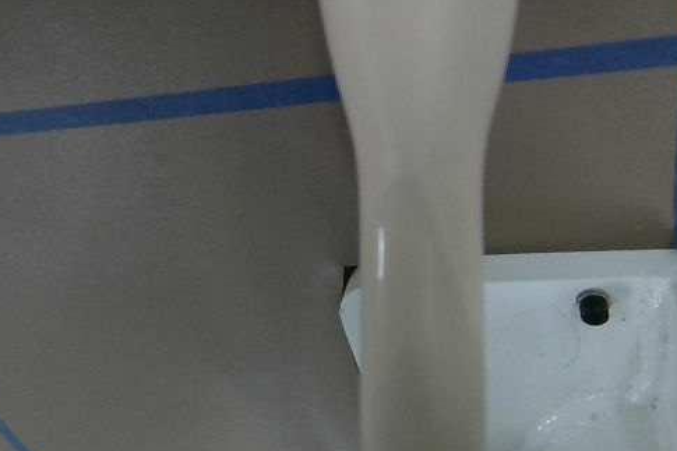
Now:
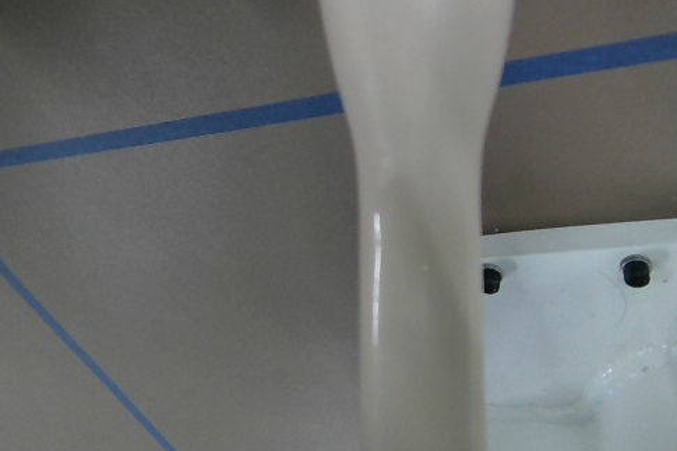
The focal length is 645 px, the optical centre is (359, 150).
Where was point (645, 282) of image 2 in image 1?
[603, 320]
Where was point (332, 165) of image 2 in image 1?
[261, 169]
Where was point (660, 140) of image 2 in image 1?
[629, 160]
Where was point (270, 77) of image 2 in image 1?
[193, 60]
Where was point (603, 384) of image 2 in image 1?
[546, 432]
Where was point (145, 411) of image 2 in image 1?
[32, 444]
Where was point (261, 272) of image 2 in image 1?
[172, 291]
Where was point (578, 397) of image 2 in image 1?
[518, 444]
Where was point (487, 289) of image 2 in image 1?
hidden
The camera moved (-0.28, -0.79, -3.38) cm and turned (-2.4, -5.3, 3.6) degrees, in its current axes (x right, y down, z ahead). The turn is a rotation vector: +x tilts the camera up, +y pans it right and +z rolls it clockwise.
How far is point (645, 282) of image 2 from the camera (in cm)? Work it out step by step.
Same point in image 1: (603, 320)
Lens distortion: small
Without the rotation = (603, 320) rotated by (2.4, 5.3, -3.6) degrees = (681, 280)
Parallax in x = 681 - 645 = 36 px
Pixels from centre = 681 - 359 = 322 px
Depth = (focal length × move right - pixels from centre × move ahead) / parallax = (645 × (-0.28) - 322 × (-3.38)) / 36 = (-180.6 - (-1088.36)) / 36 = 907.76 / 36 = 25.2 cm
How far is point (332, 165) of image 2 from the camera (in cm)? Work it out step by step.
Same point in image 1: (261, 169)
Lens distortion: small
Without the rotation = (261, 169) rotated by (2.4, 5.3, -3.6) degrees = (322, 146)
Parallax in y = 146 - 165 = -19 px
Pixels from centre = 146 - 150 = -4 px
Depth = (focal length × move down - pixels from centre × move ahead) / parallax = (645 × (-0.79) - (-4) × (-3.38)) / (-19) = (-509.55 - 13.52) / (-19) = -523.07 / (-19) = 27.5 cm
